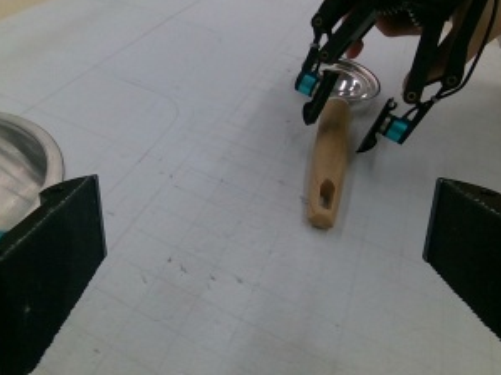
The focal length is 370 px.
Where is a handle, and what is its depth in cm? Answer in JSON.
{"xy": [332, 131], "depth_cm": 26.4}
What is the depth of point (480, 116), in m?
0.339
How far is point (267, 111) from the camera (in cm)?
30.4
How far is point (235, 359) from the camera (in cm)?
16.5
